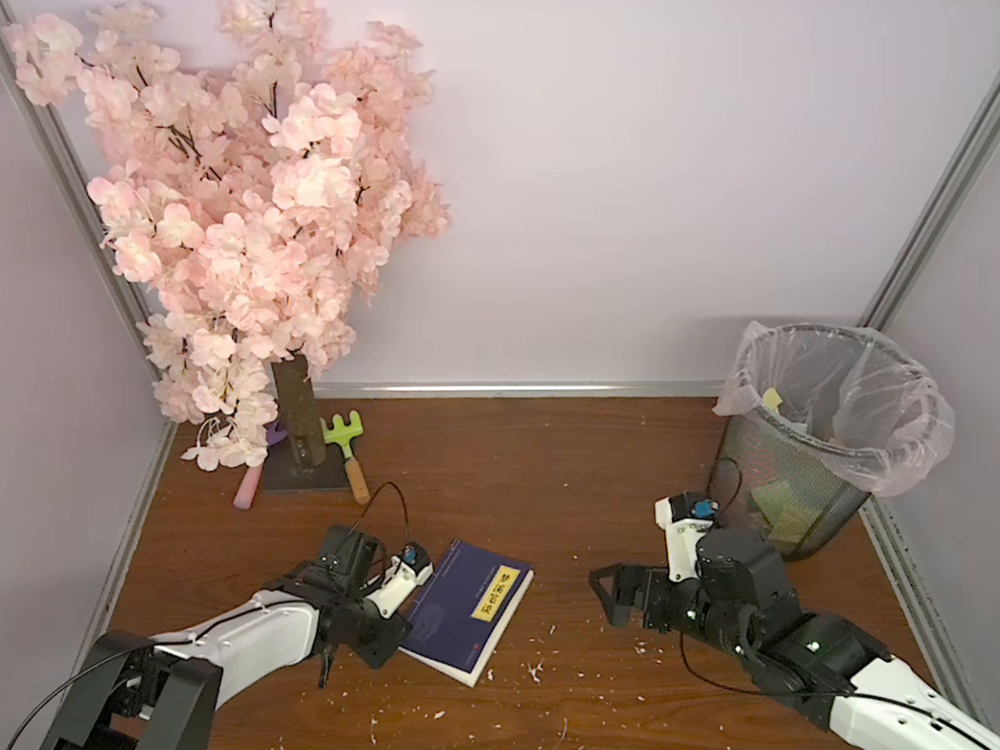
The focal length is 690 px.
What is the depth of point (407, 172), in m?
0.937
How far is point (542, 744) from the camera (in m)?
0.852
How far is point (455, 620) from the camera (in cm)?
94.2
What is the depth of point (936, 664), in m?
0.932
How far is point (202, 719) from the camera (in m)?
0.474
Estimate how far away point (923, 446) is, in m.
0.801
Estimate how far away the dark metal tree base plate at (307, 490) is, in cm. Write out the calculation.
True size ≈ 13.7 cm
Edges: (265, 491), (349, 488)
Size in pixels = √((349 − 265)² + (491 − 488)²) = 84 px
Distance = focal length × true size ÷ size in pixels = 690 × 13.7 ÷ 84 = 112.5 cm
